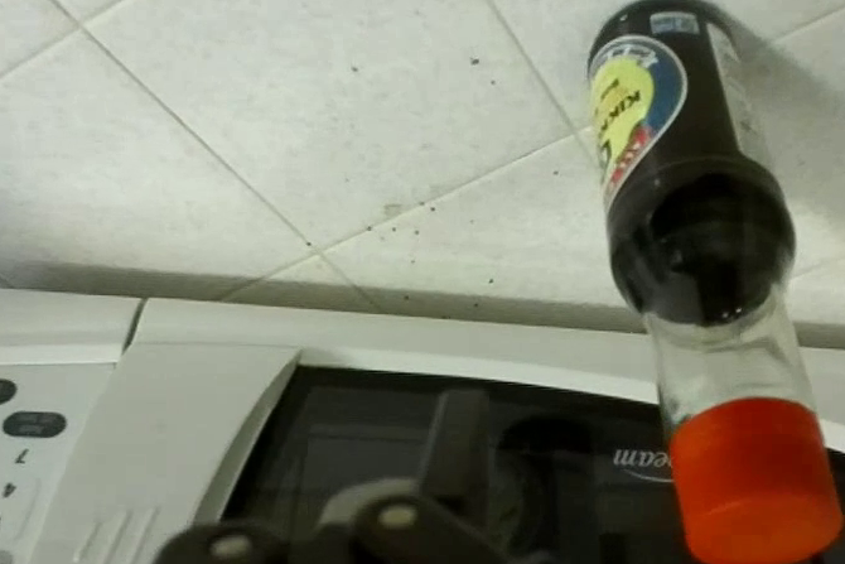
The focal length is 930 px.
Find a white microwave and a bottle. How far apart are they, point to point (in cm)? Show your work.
White microwave: at (59, 425), depth ≈ 29.5 cm
Bottle: at (698, 220), depth ≈ 22.0 cm
Gap in the image plane ≈ 20.0 cm
Depth gap = 29.5 - 22.0 = 7.5 cm
Total distance = sqrt(gap in the image plane^2 + depth gap^2) = sqrt(20.0^2 + 7.5^2) = 21.4 cm
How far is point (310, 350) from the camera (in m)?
0.329
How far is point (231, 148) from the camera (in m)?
0.314
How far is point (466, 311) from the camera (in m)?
0.383
